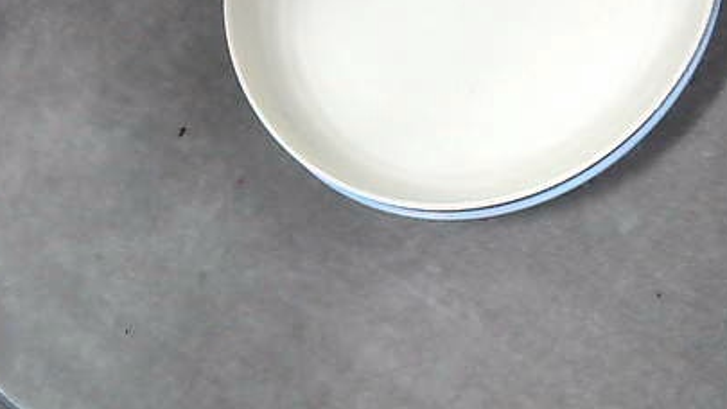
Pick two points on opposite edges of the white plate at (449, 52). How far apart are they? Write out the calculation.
True size ≈ 19.3 cm
Edge pixels: (230, 52), (697, 52)
Size in the image = 697 − 230 = 467 px
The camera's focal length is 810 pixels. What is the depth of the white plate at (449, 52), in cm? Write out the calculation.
Distance = focal length × true size / size in the image = 810 × 19.3 / 467 = 33.5 cm
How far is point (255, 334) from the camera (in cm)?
35.7
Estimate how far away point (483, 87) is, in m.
0.34
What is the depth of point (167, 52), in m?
0.40
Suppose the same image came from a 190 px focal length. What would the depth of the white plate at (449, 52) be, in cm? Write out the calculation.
Distance = focal length × true size / size in the image = 190 × 19.3 / 467 = 7.9 cm
